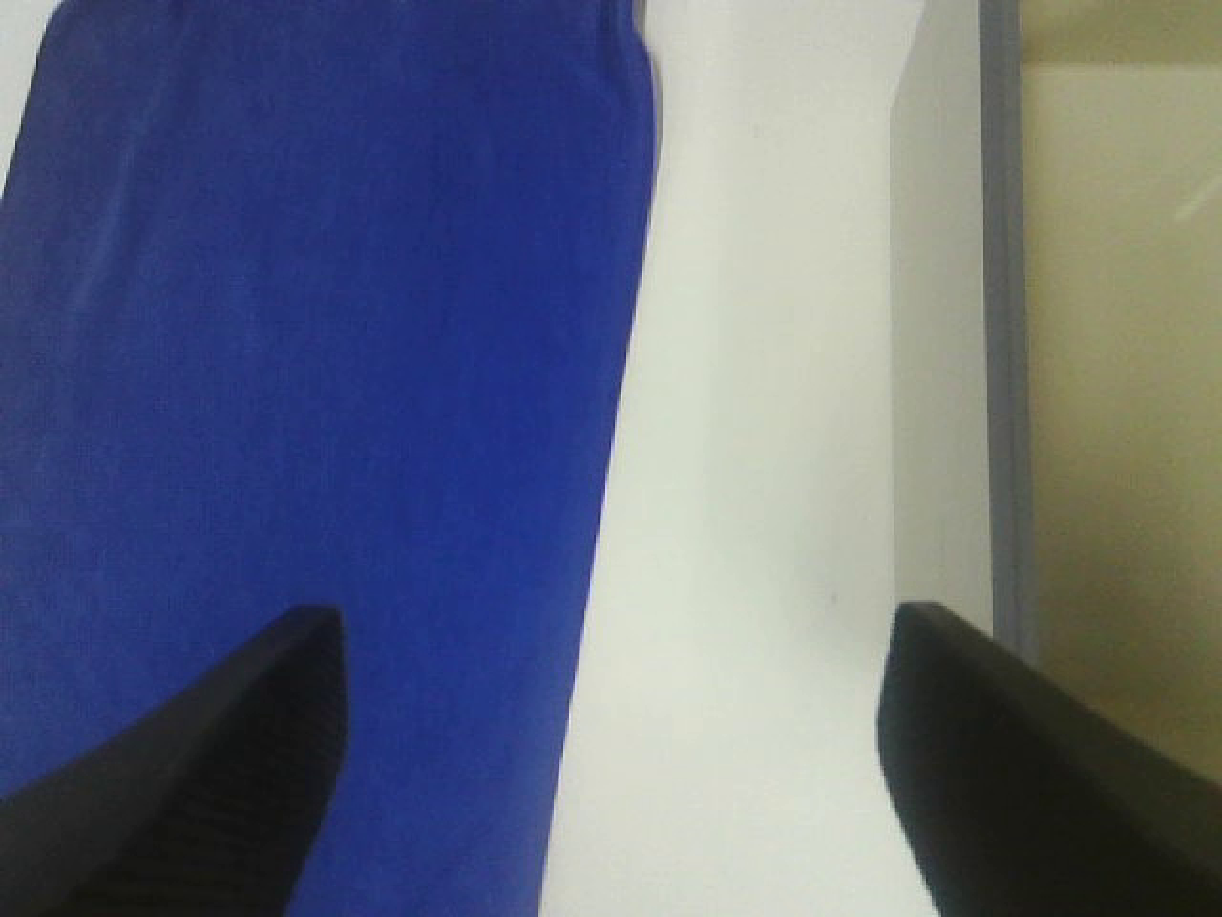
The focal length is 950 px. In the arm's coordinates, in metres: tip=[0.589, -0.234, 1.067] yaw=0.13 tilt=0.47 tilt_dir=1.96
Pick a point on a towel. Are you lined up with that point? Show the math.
Towel: pixel (327, 383)
Where the gripper would land: (684, 552)
Error right in the image ≈ -0.175 m
Error up in the image ≈ 0.082 m
Image right, in the arm's axes = (cos(yaw), sin(yaw)) = (cos(0.13), sin(0.13)) = (0.992, 0.130)
Image up, in the arm's axes = (-sin(yaw), cos(yaw)) = (-0.130, 0.992)
Move = error right × image right + error up × image up = -0.175 × (0.992, 0.130) + 0.082 × (-0.130, 0.992) = (-0.184, 0.059) m
Target = tip + move = (0.589, -0.234) + (-0.184, 0.059) = (0.405, -0.175) m
Distance to move = √((-0.184)² + 0.059²) = 0.193 m
Lined up (within 0.02 m)? 0.193 ≥ 0.02, so no
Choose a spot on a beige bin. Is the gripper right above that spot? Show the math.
Beige bin: pixel (1108, 383)
Where the gripper would land: (684, 552)
Error right in the image ≈ 0.193 m
Error up in the image ≈ 0.079 m
Image right, in the arm's axes = (cos(yaw), sin(yaw)) = (cos(0.13), sin(0.13)) = (0.992, 0.130)
Image up, in the arm's axes = (-sin(yaw), cos(yaw)) = (-0.130, 0.992)
Move = error right × image right + error up × image up = 0.193 × (0.992, 0.130) + 0.079 × (-0.130, 0.992) = (0.181, 0.103) m
Target = tip + move = (0.589, -0.234) + (0.181, 0.103) = (0.770, -0.131) m
Distance to move = √(0.181² + 0.103²) = 0.208 m
Lined up (within 0.02 m)? 0.208 ≥ 0.02, so no
